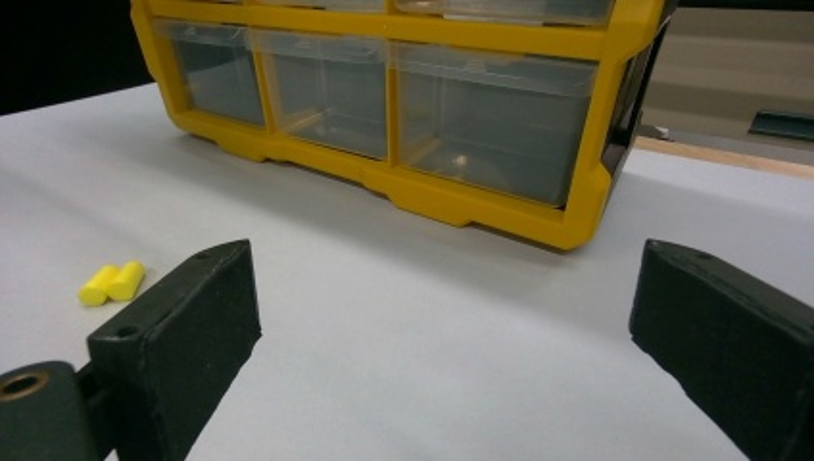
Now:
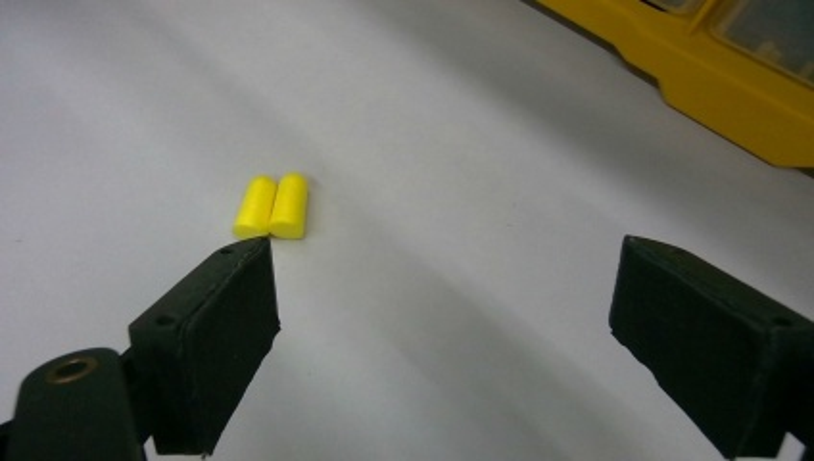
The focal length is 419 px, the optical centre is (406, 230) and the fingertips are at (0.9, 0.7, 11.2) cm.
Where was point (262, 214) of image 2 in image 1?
[104, 282]
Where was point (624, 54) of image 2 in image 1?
[366, 185]
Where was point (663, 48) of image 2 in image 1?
[379, 176]
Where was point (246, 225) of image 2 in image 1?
[91, 288]
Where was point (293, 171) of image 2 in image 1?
[133, 259]
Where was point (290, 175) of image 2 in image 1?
[131, 261]
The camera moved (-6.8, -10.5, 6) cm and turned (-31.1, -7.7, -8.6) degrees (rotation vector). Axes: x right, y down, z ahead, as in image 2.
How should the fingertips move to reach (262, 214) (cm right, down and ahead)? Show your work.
In image 1: (104, 282)
Lens distortion: small
With the camera's turn undone = (104, 282) rotated by (31.1, 7.7, 8.6) degrees = (169, 4)
Parallax in y = 4 - 214 = -210 px
Pixels from centre = 4 - 230 = -226 px
Depth = (focal length * move down - pixels from centre * move ahead) / parallax = (419 * (-10.5) - (-226) * 6) / (-210) = (-4399.5 - (-1356)) / (-210) = -3043.5 / (-210) = 14.5 cm
Right of the camera = (x - centre x) * depth / focal length = (262 - 406) * 14.5 / 419 = -5.0 cm
Down from the camera = (y - centre y) * depth / focal length = (214 - 230) * 14.5 / 419 = -0.6 cm
From the fingertips = (right, down, depth) - fingertips = (-5.0, -0.6, 14.5) - (0.9, 0.7, 11.2) = (-5.9, -1.3, 3.3) cm
Between the fingers? no
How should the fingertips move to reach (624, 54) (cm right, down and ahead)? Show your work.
In image 1: (366, 185)
Lens distortion: small
With the camera's turn undone = (366, 185) rotated by (31.1, 7.7, 8.6) degrees = (450, -90)
Parallax in x = 450 - 624 = -174 px
Pixels from centre = 450 - 406 = 44 px
Depth = (focal length * move right - pixels from centre * move ahead) / parallax = (419 * (-6.8) - 44 * 6) / (-174) = (-2849.2 - 264) / (-174) = -3113.2 / (-174) = 17.9 cm
Right of the camera = (x - centre x) * depth / focal length = (624 - 406) * 17.9 / 419 = 9.3 cm
Down from the camera = (y - centre y) * depth / focal length = (54 - 230) * 17.9 / 419 = -7.5 cm
From the fingertips = (right, down, depth) - fingertips = (9.3, -7.5, 17.9) - (0.9, 0.7, 11.2) = (8.4, -8.2, 6.7) cm
Between the fingers? no
